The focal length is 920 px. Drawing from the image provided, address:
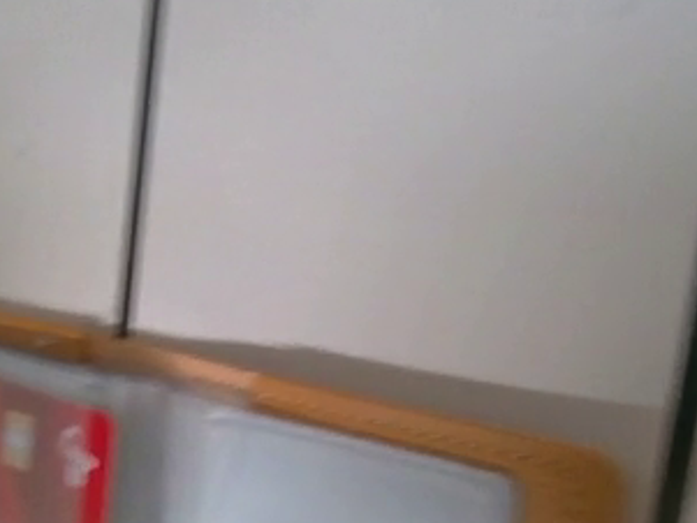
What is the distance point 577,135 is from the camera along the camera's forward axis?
12.9 centimetres

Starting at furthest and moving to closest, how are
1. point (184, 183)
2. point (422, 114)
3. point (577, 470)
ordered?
point (184, 183) → point (422, 114) → point (577, 470)

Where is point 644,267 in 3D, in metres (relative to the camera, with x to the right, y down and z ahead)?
(0.038, 0.001, 0.123)

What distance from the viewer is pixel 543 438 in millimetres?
126

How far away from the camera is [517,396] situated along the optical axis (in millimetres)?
130

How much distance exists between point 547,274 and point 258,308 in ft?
0.16

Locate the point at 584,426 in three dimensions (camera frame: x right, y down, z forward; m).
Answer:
(0.032, 0.022, 0.125)

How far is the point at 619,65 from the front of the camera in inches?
5.00

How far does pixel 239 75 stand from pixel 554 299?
6.6 centimetres

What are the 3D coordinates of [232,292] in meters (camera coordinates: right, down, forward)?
(-0.020, 0.005, 0.157)

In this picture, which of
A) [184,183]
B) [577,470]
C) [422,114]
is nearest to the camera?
[577,470]

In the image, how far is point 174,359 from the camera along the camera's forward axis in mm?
160

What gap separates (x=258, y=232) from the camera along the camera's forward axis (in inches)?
6.10

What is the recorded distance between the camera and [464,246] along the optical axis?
136mm

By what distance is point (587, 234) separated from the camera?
12.7cm

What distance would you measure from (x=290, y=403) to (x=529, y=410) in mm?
38

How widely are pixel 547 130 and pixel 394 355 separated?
3.9 cm

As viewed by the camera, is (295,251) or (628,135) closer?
(628,135)

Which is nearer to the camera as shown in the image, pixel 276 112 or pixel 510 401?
pixel 510 401

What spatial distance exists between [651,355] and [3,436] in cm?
11.7

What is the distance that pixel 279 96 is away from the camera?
6.07 inches

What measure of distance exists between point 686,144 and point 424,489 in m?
0.06

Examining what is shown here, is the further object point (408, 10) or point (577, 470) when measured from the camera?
point (408, 10)
